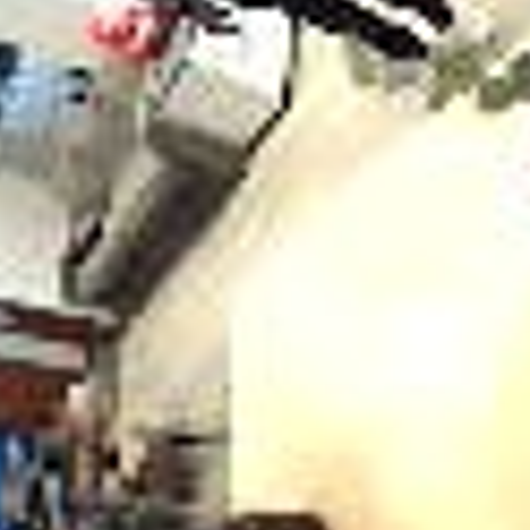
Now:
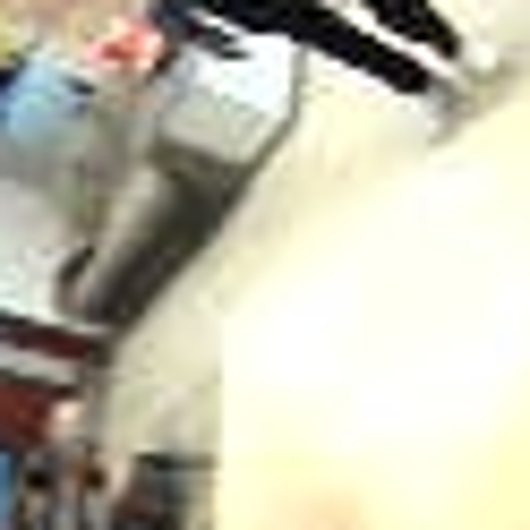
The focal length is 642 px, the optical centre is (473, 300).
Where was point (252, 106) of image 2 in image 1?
[248, 85]
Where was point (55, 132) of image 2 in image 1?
[53, 122]
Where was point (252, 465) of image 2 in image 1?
[261, 428]
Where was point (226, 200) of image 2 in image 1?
[226, 182]
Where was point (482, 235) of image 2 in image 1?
[478, 198]
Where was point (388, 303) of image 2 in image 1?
[390, 268]
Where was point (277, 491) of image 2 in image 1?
[288, 452]
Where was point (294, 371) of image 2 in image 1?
[301, 339]
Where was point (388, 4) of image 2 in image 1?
out of view
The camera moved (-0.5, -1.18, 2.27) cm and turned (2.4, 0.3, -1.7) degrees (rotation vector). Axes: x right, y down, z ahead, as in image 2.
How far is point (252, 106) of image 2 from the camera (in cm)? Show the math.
Match in image 1: (248, 85)
Lens distortion: too large to triangulate
Depth by eye: about 280.7 cm
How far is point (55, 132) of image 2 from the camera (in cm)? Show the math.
Match in image 1: (53, 122)
Lens distortion: too large to triangulate
Depth by eye: about 382.2 cm
